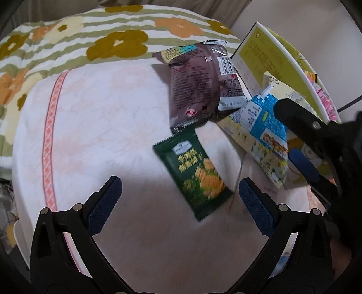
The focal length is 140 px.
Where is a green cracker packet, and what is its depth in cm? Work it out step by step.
Location: (194, 174)
Endpoints: (175, 184), (211, 161)
Apparent size = √((211 − 175)² + (184 − 161)²) = 43 px
Physical size ≈ 4.8 cm
Depth = focal length × physical size ÷ apparent size = 140 × 4.8 ÷ 43 = 15.6 cm
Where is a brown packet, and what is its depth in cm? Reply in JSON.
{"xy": [197, 90], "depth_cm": 15.7}
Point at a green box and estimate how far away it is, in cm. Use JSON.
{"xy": [255, 58], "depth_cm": 20.7}
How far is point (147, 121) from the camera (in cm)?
16.3
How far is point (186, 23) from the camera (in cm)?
66.6
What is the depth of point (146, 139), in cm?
15.5
